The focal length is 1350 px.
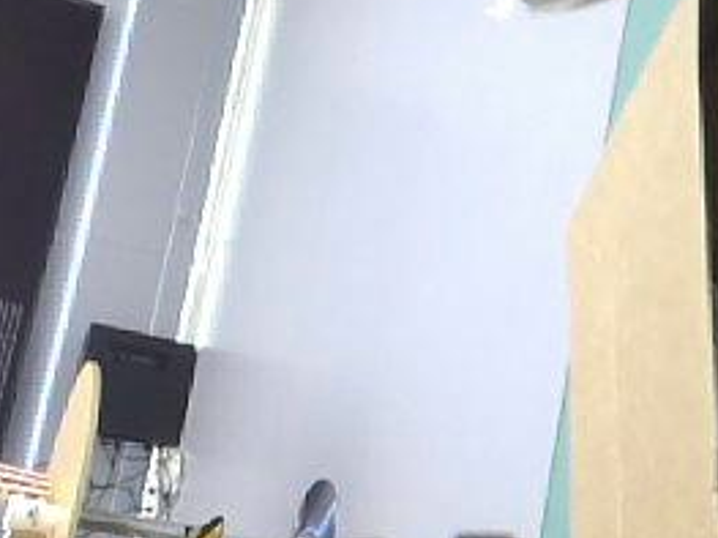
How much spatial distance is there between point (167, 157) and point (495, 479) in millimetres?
3335

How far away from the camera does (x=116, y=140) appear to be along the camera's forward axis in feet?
18.98

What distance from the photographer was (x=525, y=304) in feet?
9.59

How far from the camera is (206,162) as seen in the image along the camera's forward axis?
5.91m

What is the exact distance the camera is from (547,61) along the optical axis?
314.4 centimetres

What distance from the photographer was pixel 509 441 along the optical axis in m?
2.83

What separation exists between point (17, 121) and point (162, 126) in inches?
23.41

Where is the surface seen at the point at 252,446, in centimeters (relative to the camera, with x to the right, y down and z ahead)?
(-36.1, 60.5, 459.2)

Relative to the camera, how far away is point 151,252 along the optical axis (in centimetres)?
576.8

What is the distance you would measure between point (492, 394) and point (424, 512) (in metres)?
0.36

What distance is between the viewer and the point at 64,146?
18.984 ft

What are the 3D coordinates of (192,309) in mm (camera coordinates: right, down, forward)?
(-704, 174, 5742)

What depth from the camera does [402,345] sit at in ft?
11.62

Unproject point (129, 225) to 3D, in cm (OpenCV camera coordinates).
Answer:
(-96.9, -18.5, 575.7)

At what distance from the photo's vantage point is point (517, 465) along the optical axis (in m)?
2.76

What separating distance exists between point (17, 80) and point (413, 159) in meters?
2.54

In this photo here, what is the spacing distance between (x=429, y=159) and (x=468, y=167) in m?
0.28
